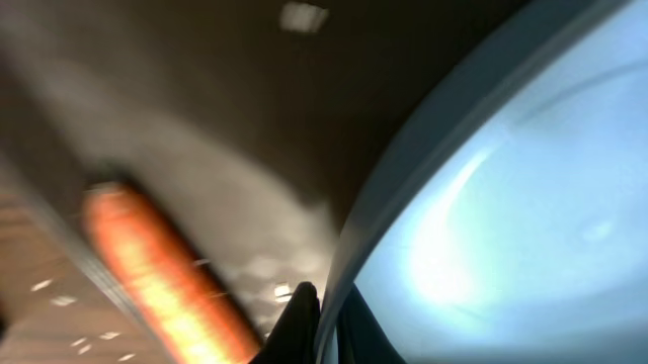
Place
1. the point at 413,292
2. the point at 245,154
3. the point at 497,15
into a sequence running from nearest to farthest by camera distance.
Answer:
the point at 497,15
the point at 245,154
the point at 413,292

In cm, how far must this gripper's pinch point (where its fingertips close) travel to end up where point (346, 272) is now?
2.2

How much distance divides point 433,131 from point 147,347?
0.574ft

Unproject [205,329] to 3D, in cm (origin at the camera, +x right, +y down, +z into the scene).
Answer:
(-4.4, 5.3, 11.8)

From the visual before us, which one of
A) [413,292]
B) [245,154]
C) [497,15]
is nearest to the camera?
[497,15]

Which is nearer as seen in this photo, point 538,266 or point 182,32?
point 182,32

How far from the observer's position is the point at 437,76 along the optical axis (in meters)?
0.084

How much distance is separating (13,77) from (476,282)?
6.11 inches

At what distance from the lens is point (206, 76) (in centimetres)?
8.5

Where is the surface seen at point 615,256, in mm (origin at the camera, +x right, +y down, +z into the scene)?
(102, 26, 115)

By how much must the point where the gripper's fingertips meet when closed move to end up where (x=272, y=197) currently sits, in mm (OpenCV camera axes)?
(-17, -29, 12)

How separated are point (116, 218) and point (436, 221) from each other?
9.8cm

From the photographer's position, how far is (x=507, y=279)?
12.0cm

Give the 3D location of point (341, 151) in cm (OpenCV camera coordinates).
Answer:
(0.4, -0.9, 9.7)

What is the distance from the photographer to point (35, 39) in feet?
0.263

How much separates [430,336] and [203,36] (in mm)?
130

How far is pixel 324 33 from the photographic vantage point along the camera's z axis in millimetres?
79

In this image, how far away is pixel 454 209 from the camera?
0.103m

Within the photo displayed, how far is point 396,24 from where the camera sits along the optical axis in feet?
0.254

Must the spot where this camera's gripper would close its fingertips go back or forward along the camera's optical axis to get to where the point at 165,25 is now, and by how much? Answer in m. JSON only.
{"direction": "back", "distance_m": 0.017}

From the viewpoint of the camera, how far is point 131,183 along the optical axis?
0.105 metres

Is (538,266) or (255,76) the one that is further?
(538,266)

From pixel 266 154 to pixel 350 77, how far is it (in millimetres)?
33

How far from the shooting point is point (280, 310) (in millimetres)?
145

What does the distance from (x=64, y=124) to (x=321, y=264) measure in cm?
9.4

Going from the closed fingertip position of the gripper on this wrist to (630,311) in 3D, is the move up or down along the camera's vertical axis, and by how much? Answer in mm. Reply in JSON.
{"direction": "down", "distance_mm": 19}

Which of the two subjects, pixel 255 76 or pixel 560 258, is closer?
pixel 255 76
